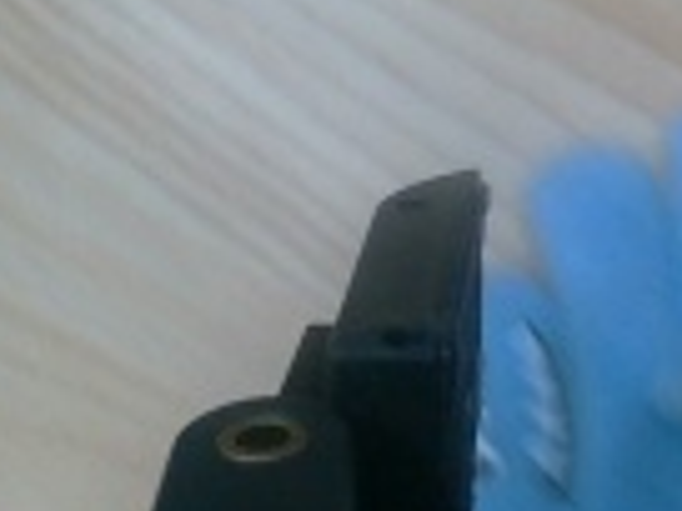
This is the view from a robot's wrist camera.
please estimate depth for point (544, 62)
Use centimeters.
17.8
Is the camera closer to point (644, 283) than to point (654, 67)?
Yes
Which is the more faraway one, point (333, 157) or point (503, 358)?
point (333, 157)
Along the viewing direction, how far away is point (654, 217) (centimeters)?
15.5
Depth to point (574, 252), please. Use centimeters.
15.4
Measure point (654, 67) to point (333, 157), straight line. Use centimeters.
5.5
